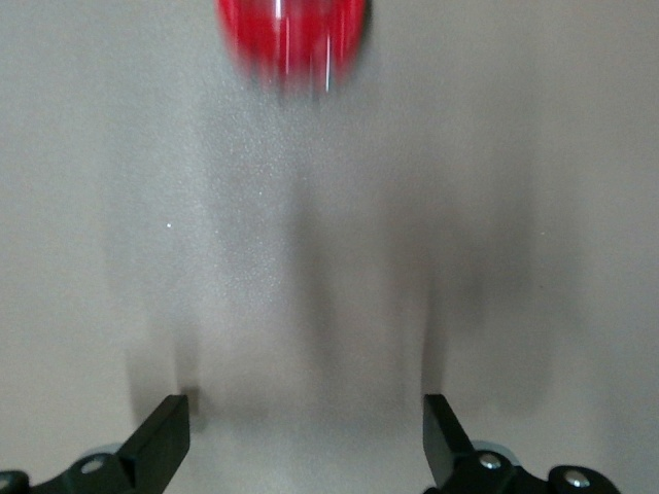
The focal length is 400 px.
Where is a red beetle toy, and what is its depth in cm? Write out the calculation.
Position in the image: (292, 40)
Edge pixels: (228, 45), (358, 45)
Span in the image = 358 - 228 = 130 px
Actual span ≈ 4.4 cm
Depth = focal length · actual span / span in the image = 400 · 4.4 / 130 = 13.5 cm
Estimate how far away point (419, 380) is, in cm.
14.9
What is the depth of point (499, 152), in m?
0.139
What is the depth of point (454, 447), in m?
0.114
